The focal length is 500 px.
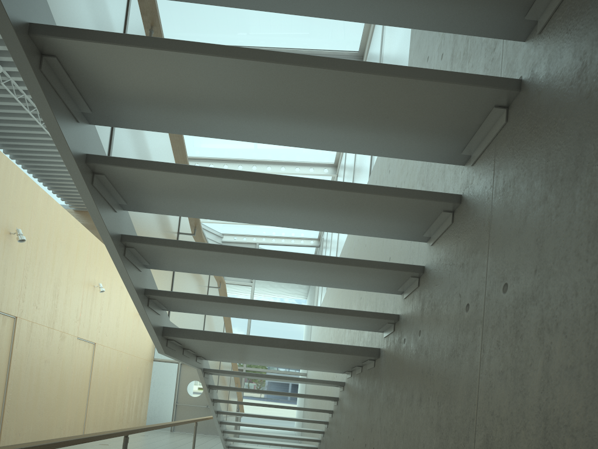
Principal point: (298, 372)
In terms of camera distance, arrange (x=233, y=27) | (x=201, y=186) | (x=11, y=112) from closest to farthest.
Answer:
(x=201, y=186)
(x=233, y=27)
(x=11, y=112)

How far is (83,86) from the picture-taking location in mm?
1728

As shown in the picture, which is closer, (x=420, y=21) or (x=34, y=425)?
(x=420, y=21)

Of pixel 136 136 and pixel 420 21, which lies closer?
pixel 420 21

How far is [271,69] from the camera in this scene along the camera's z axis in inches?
61.0

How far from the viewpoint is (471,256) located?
1.83 m

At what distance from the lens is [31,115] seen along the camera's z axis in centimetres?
758

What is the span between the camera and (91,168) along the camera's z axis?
2.02m

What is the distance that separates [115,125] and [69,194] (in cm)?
1096

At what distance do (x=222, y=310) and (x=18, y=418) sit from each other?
6.04m

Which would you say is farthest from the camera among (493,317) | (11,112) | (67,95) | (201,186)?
(11,112)

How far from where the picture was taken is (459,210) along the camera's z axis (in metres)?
2.01

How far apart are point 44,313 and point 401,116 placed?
7911 millimetres

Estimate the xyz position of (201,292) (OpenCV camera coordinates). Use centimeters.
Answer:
(-95, -78, 482)

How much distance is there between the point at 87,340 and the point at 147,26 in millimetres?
8592

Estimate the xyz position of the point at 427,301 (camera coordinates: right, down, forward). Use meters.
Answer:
(0.61, -0.34, 2.37)

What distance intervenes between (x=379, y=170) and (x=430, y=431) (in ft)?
9.86

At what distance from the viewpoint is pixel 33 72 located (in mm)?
1549

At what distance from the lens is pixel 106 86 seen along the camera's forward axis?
1.72 meters

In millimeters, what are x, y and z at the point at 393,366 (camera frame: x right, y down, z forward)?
(566, -38, 2979)

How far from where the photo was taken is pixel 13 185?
22.8ft

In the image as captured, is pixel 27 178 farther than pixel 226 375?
Yes

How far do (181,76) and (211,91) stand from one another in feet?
0.35
